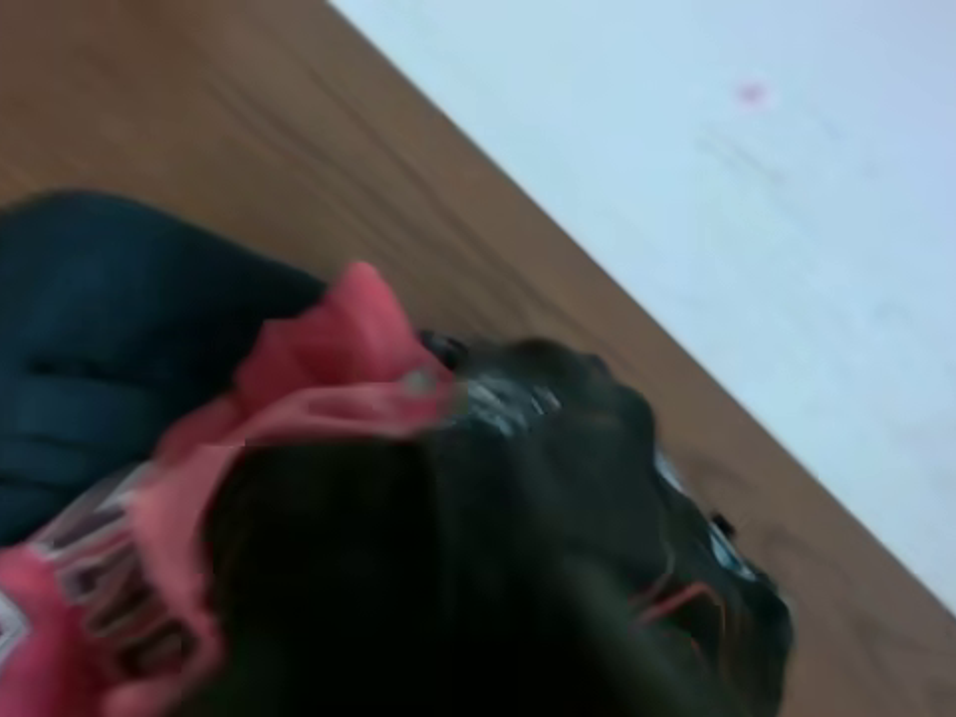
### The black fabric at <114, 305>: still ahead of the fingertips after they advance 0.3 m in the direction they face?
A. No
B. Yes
A.

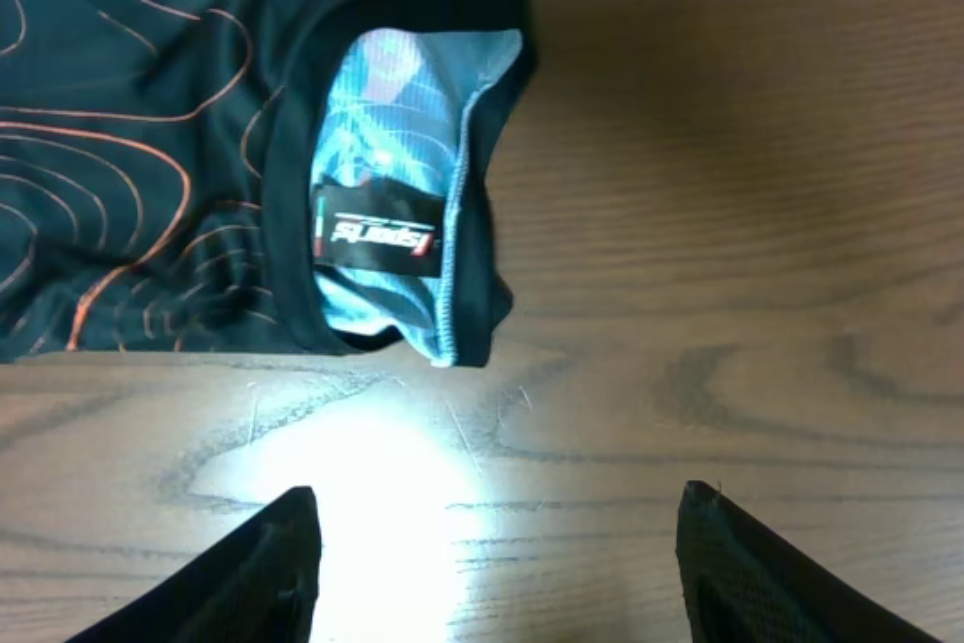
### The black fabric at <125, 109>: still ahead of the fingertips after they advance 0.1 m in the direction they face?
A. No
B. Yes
B.

